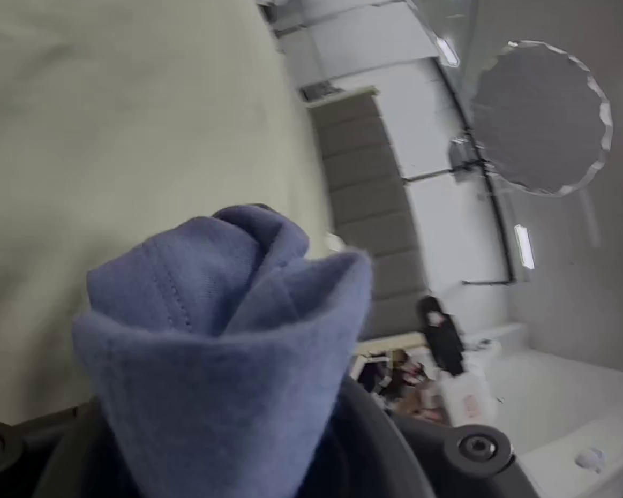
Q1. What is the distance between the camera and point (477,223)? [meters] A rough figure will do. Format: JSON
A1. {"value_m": 6.4}

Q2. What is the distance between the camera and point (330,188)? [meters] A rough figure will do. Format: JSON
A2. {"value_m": 1.3}

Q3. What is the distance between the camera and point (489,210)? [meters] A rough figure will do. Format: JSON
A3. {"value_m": 6.3}

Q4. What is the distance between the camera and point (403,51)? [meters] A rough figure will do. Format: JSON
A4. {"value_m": 2.5}

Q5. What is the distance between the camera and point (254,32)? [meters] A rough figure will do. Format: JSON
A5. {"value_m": 0.6}

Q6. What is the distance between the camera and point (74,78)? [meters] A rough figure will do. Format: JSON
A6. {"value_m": 0.1}

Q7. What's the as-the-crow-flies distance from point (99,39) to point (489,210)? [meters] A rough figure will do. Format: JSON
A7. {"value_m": 7.6}

